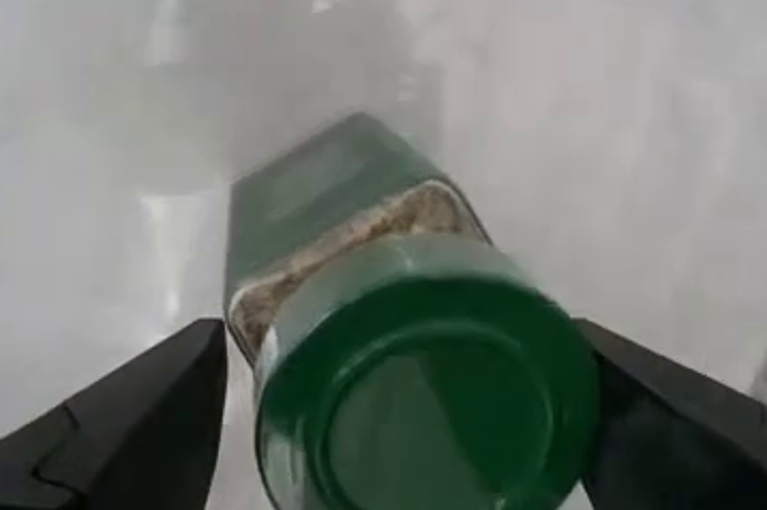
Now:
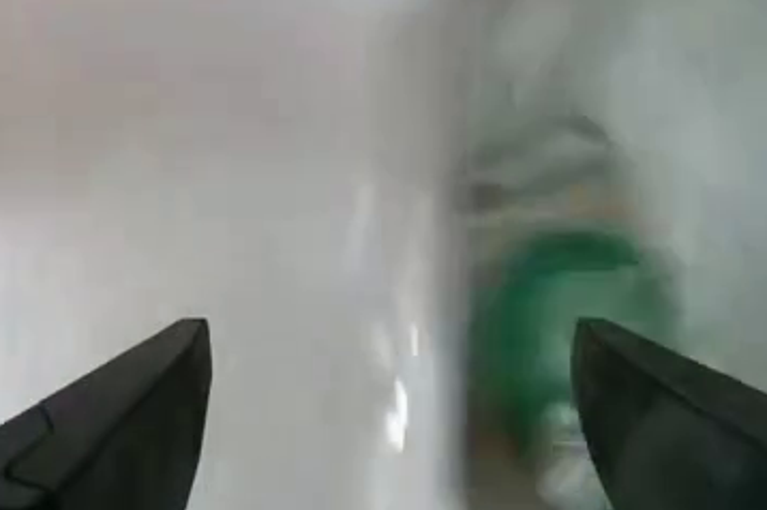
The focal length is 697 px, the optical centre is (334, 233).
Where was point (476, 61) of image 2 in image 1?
out of view
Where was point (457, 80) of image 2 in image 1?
out of view
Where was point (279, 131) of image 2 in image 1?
out of view
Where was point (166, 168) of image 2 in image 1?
out of view
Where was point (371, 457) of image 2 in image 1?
out of view
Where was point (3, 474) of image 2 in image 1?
on the gripper
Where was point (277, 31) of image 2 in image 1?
out of view
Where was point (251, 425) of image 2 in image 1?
out of view
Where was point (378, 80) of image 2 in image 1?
out of view
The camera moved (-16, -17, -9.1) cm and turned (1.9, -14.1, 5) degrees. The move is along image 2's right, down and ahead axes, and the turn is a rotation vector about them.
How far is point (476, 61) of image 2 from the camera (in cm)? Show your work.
Same point in image 1: out of view, so can't triangulate
Estimated depth ≈ 22.3 cm
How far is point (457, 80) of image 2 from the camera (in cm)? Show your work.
Same point in image 1: out of view, so can't triangulate
Estimated depth ≈ 22.5 cm
